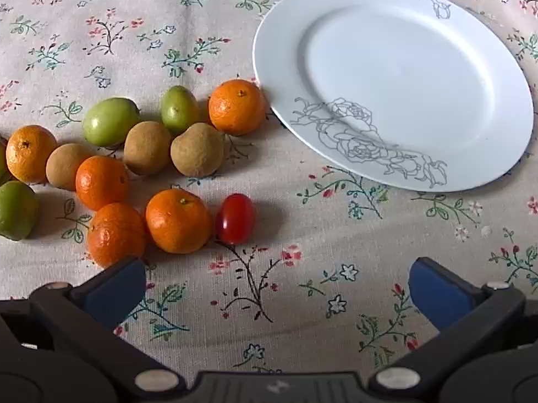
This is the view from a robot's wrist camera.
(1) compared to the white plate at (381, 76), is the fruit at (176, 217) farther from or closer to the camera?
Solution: closer
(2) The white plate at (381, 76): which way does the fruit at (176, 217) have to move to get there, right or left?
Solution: right
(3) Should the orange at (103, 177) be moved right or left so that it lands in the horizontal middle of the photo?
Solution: right
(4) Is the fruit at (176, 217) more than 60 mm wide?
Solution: No.
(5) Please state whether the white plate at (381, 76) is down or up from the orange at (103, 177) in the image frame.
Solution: up
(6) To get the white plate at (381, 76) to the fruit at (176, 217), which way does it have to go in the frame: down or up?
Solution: down
